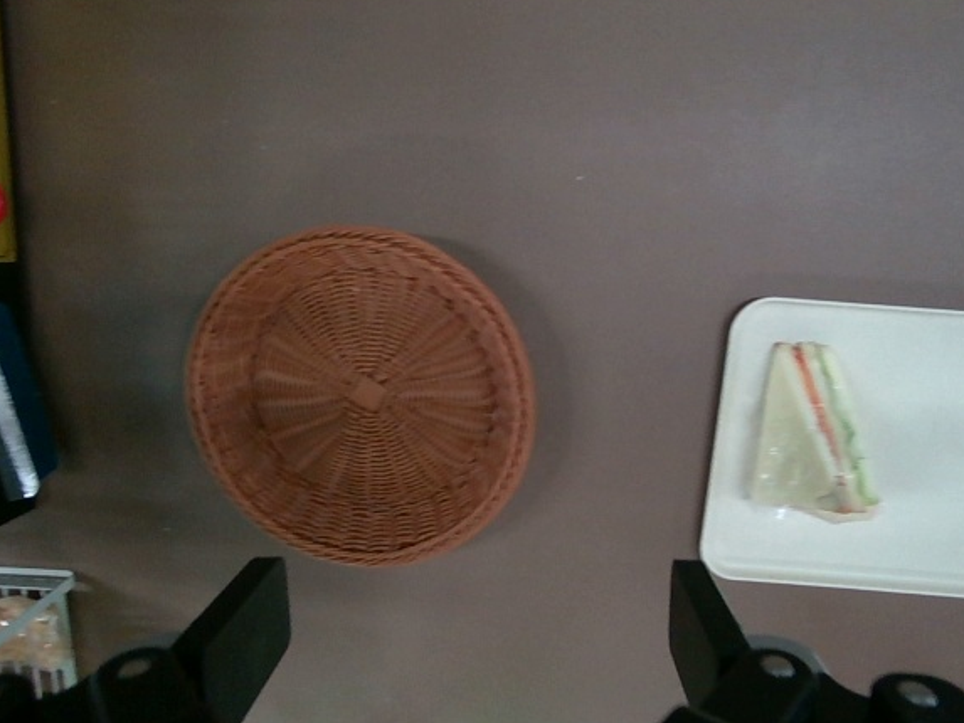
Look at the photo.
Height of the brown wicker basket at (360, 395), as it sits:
5.8 centimeters
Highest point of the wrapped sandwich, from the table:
1.8 centimeters
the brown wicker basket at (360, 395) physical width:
28.8 centimeters
